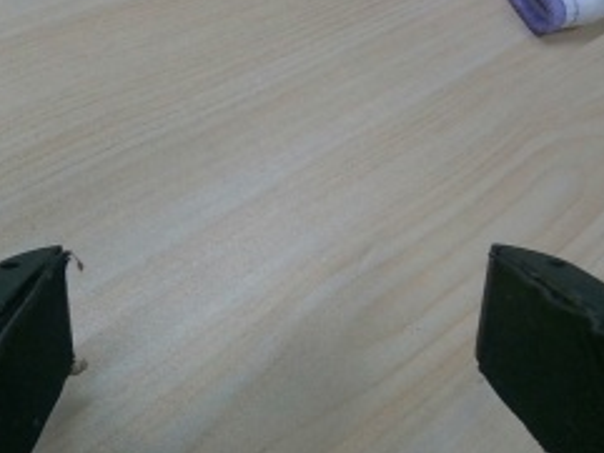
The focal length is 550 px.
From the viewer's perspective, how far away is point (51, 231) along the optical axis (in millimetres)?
119

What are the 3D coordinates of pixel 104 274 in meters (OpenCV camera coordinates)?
(-0.044, 0.011, 0.117)

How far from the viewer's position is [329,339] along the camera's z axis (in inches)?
4.95

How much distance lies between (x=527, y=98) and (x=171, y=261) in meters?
0.137

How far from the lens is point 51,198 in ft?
0.404

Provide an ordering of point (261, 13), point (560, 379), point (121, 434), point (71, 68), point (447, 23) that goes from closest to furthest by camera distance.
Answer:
1. point (560, 379)
2. point (121, 434)
3. point (71, 68)
4. point (261, 13)
5. point (447, 23)

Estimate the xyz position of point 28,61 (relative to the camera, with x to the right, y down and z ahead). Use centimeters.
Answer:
(-7.5, -4.6, 14.3)

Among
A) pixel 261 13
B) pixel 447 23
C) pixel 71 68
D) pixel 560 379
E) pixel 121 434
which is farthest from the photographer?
pixel 447 23

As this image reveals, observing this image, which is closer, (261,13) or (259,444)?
(259,444)

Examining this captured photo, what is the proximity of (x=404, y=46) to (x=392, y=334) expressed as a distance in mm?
106

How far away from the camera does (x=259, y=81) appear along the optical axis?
0.163 metres

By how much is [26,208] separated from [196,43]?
0.075m

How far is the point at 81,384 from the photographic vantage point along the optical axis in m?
0.104

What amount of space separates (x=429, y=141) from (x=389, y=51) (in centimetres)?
3.9

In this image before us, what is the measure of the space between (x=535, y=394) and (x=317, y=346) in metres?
0.050

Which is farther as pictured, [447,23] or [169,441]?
[447,23]

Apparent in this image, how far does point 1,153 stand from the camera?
0.411 feet

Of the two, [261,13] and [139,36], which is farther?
[261,13]

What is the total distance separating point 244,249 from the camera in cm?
13.2

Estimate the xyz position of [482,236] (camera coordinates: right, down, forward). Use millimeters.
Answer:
(49, 3, 156)

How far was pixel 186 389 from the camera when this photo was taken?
0.110 metres

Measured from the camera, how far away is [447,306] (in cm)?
14.0

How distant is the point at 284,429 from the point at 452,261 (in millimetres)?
65
